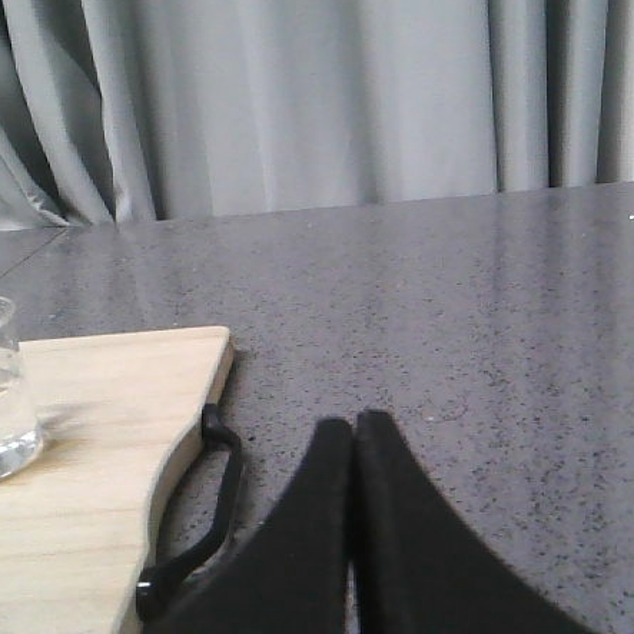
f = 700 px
Q1. What left/right and up/down correction puts the black handle at pixel [161, 580] dead ahead of the jaws in inches? Digits only. Use signs: + is right and down.
A1. [-2.4, 3.9]

Q2. How far ahead, along the approach direction, is the black handle at pixel [161, 580] from the gripper fingers in inches? Digits only.
A2. 3.1

